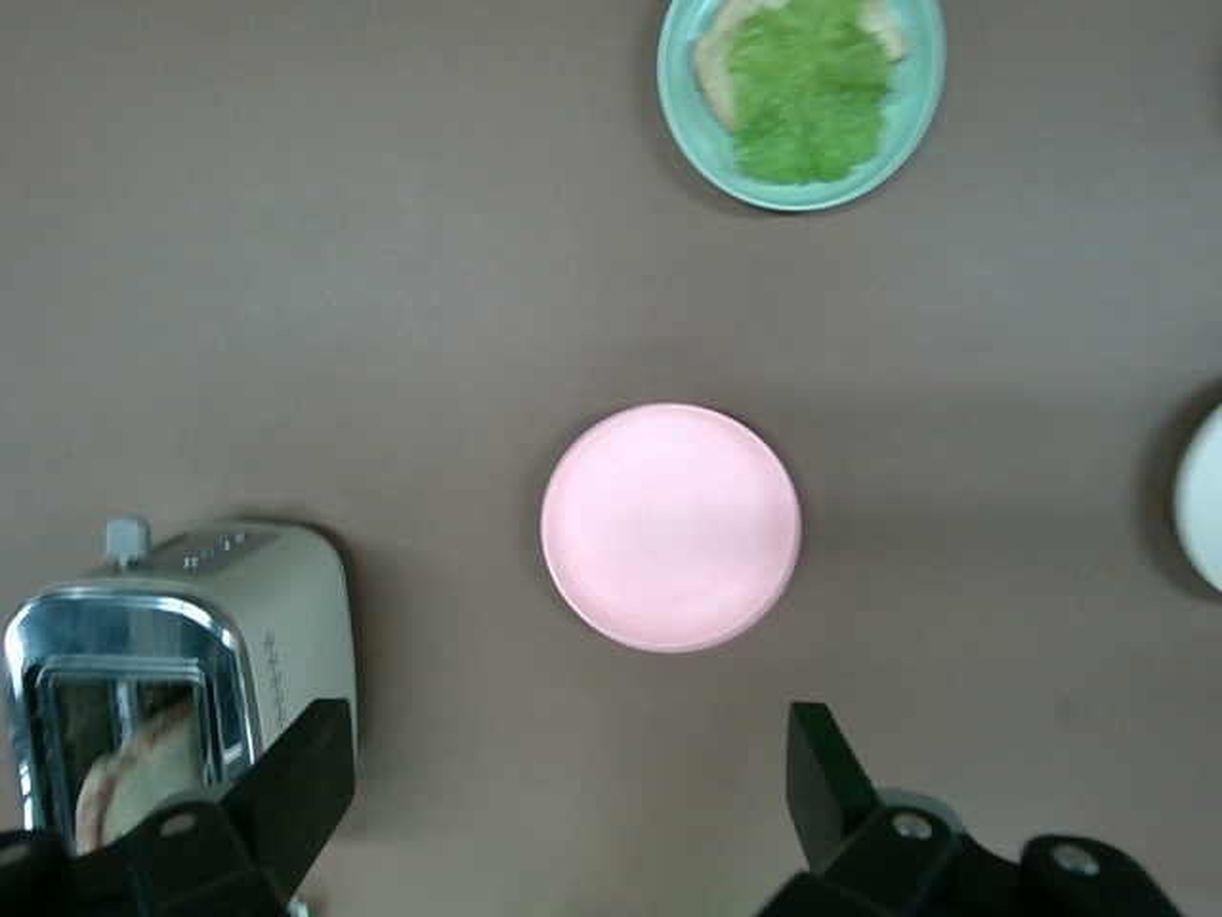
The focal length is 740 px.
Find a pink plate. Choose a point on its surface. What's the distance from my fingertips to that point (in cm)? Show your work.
Where the fingertips would meet: pixel (570, 746), depth ≈ 16.4 cm
Pink plate: pixel (673, 520), depth ≈ 59.1 cm
Ahead = object depth - fingertip depth = 59.1 - 16.4 = 42.7 cm
Right of the fingertips ≈ 5.5 cm
Down from the fingertips ≈ -1.9 cm
Straight-line distance = sqrt(ahead^2 + right^2 + down^2) = sqrt(42.7^2 + 5.5^2 + (-1.9)^2) = 43.1 cm
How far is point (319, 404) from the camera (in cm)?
58.4
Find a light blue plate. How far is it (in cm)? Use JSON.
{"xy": [909, 106], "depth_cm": 52.4}
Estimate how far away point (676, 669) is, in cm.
61.9
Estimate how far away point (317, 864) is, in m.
0.66
